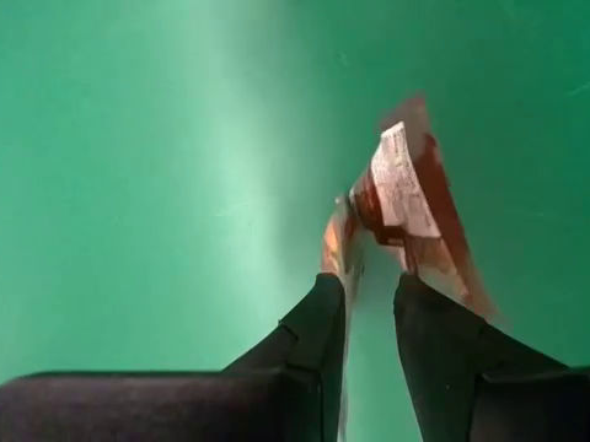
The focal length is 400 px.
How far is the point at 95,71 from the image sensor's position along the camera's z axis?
0.240 m

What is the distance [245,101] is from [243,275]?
0.336 feet

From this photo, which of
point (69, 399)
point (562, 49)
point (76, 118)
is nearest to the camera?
point (69, 399)

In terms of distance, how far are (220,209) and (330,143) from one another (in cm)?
7.5

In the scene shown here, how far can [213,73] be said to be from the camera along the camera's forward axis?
234 mm

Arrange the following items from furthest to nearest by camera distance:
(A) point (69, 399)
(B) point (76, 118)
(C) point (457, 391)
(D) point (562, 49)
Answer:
(B) point (76, 118) → (D) point (562, 49) → (C) point (457, 391) → (A) point (69, 399)

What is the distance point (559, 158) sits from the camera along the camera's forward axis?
219mm

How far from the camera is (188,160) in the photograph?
239mm

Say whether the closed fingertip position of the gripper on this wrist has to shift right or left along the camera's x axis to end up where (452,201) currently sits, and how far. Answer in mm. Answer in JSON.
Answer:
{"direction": "right", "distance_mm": 73}

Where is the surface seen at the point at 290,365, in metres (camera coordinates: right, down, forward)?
(-0.001, 0.022, 0.060)

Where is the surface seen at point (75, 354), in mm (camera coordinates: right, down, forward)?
(-135, 83, 257)

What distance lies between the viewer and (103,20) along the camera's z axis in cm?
23.7

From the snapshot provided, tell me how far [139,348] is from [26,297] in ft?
0.246

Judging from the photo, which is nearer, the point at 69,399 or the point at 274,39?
the point at 69,399

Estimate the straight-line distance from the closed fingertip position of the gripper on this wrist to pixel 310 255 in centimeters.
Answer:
13.0

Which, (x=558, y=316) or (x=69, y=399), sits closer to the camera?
(x=69, y=399)

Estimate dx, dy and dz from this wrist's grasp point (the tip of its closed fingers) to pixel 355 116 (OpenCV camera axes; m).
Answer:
(0.015, -0.081, 0.120)

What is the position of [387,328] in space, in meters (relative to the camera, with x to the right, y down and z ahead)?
(0.057, 0.065, 0.237)

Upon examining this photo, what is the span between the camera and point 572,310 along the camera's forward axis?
0.225m

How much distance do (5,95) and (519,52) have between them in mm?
298

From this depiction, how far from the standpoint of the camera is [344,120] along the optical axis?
0.229 metres

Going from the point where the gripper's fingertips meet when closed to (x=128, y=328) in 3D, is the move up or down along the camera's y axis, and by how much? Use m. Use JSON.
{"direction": "down", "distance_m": 0.046}

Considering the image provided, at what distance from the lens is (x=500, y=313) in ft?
0.754

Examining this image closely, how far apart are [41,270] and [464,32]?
0.287 meters

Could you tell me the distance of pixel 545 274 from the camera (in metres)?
0.225

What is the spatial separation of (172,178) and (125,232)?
1.71 inches

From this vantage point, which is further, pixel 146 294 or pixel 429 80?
pixel 146 294
